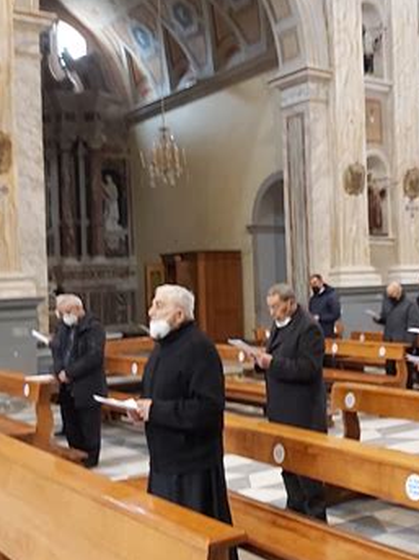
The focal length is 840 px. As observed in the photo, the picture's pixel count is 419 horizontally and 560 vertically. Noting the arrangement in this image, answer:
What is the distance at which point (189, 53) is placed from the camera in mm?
17566

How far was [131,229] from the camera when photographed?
791 inches

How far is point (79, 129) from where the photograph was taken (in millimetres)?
19180

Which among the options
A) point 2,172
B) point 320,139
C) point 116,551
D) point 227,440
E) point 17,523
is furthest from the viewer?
point 320,139

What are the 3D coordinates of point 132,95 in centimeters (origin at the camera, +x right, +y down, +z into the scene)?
(-179, -432, 1977)

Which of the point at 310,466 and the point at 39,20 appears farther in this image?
the point at 39,20

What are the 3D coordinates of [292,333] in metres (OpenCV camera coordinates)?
(0.49, 0.32, 4.96)

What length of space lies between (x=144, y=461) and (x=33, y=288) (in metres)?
3.47

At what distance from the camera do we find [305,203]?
12674 millimetres

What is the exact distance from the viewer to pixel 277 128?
1568cm

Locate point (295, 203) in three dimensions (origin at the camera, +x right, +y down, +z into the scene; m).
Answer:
(1.33, -1.18, 12.86)

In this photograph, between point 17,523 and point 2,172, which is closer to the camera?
point 17,523

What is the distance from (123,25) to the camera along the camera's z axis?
1867 centimetres

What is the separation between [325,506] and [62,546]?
225 cm

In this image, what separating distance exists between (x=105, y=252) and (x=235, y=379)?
1062cm

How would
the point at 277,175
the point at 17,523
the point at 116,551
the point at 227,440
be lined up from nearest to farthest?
the point at 116,551 → the point at 17,523 → the point at 227,440 → the point at 277,175

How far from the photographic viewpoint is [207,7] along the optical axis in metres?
16.2

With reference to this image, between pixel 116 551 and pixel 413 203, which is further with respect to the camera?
pixel 413 203

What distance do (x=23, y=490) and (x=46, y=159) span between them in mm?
16195

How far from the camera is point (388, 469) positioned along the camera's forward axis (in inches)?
142

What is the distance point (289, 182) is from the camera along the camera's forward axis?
1299 cm

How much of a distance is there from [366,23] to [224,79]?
404cm

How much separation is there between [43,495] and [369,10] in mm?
11742
